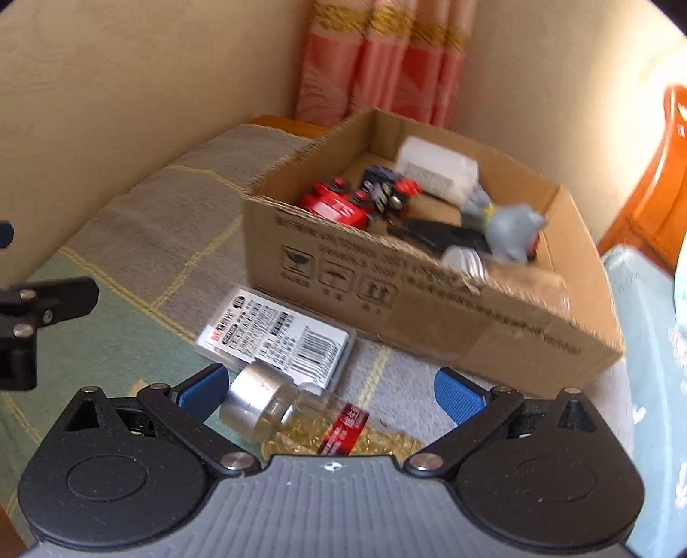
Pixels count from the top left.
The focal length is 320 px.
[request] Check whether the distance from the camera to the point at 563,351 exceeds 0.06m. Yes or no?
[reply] yes
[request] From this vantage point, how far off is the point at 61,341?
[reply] It's 0.166m away.
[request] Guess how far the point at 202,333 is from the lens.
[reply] It's roughly 0.183m from the lens.
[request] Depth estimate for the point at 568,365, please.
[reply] Roughly 0.153m.
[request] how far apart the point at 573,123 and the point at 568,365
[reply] Somewhere around 0.993m.
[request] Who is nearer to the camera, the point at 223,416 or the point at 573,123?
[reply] Pretty sure it's the point at 223,416.
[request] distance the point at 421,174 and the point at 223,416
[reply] Estimated: 0.277m.
